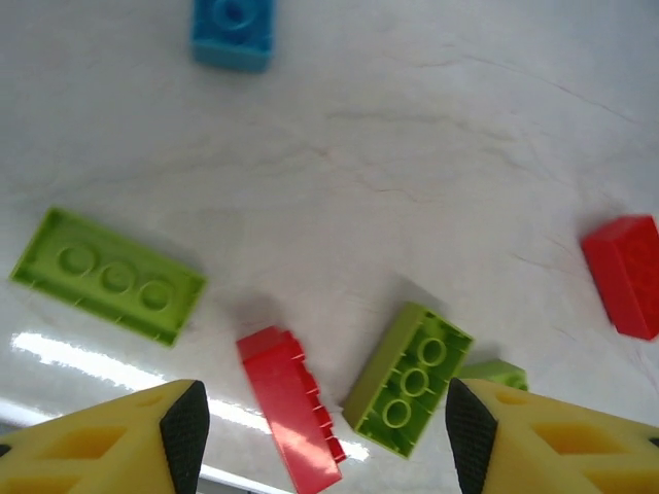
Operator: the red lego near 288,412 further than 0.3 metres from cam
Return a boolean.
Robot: False
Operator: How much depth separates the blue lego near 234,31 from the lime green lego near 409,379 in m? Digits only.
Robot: 0.032
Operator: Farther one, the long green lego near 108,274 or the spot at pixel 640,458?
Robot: long green lego near 108,274
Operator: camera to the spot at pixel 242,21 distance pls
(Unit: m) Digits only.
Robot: 0.157
